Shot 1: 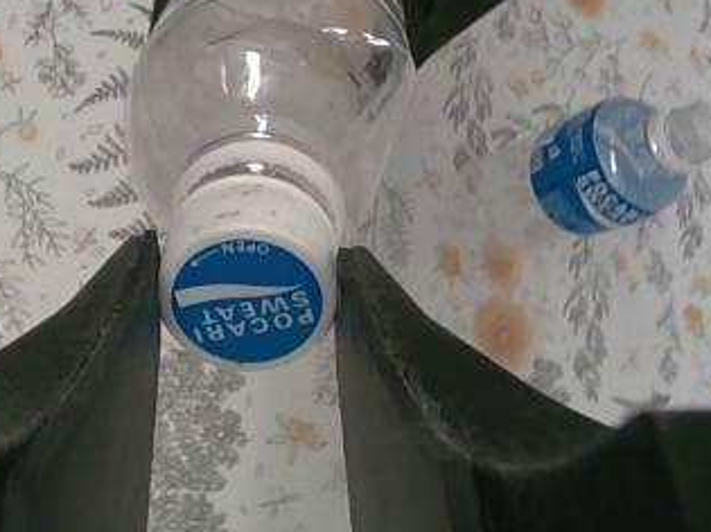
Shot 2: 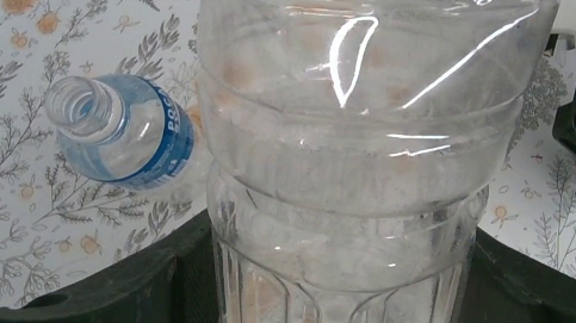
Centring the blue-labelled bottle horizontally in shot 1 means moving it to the left.
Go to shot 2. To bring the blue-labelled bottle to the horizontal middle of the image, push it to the right.
